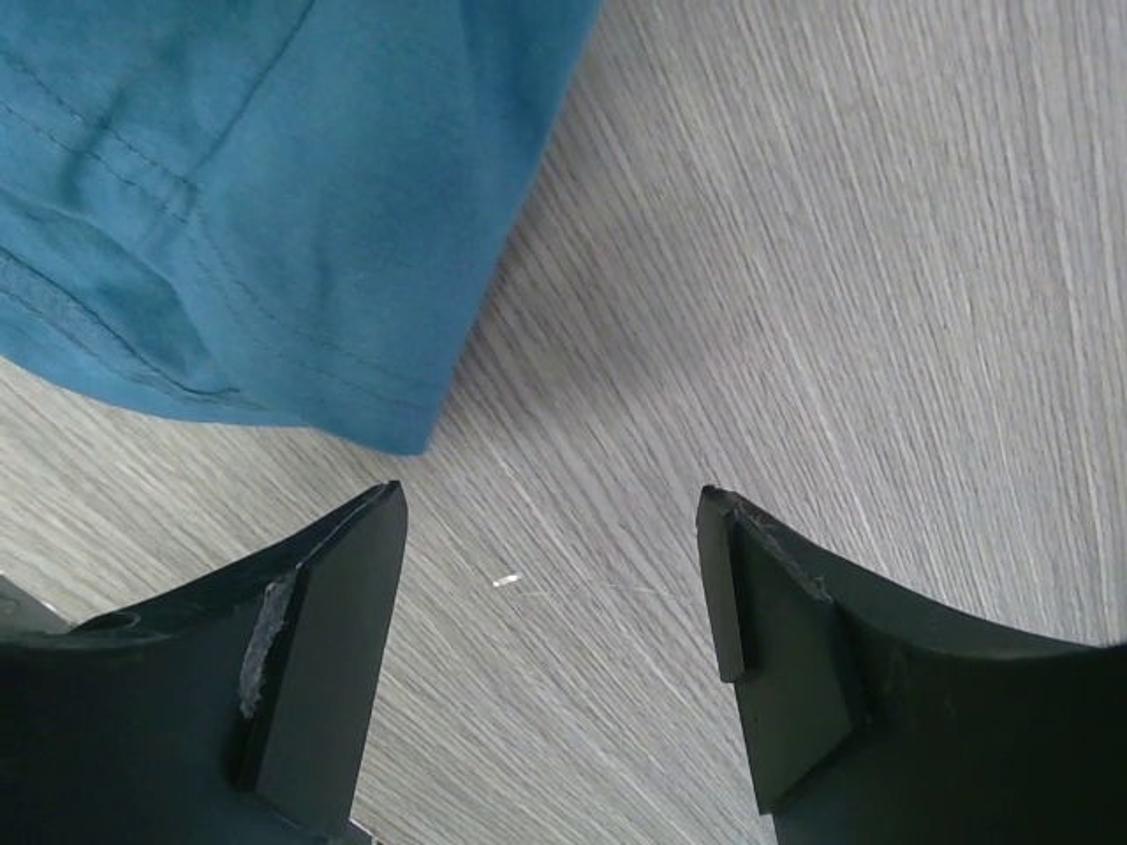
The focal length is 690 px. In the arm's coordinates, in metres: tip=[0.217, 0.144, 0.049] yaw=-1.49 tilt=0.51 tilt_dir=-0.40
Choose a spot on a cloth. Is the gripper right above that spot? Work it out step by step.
Cloth: at (259, 194)
Spot straight below the gripper: (519, 431)
Gap right in the image ≈ -0.054 m
Gap up in the image ≈ 0.062 m
Image right, in the arm's axes = (cos(yaw), sin(yaw)) = (cos(-1.49), sin(-1.49)) = (0.081, -0.997)
Image up, in the arm's axes = (-sin(yaw), cos(yaw)) = (0.997, 0.081)
Move = gap right × image right + gap up × image up = -0.054 × (0.081, -0.997) + 0.062 × (0.997, 0.081) = (0.057, 0.059) m
Target = tip + move = (0.217, 0.144) + (0.057, 0.059) = (0.274, 0.203) m
Length of the move = √(0.057² + 0.059²) = 0.082 m
Lined up (within 0.02 m)? 0.082 ≥ 0.02, so no
